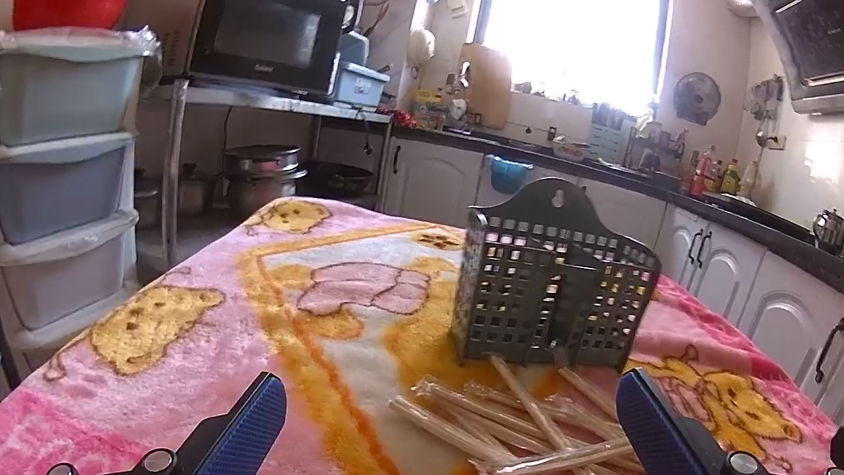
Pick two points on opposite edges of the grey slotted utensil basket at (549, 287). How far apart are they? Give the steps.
Physical size ≈ 17.5 cm
Opposite edges: (551, 363), (563, 180)
Size in pixels = √((563 − 551)² + (363 − 180)²) = 183 px
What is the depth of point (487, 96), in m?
2.065
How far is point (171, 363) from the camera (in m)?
0.245
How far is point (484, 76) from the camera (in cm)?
203.5
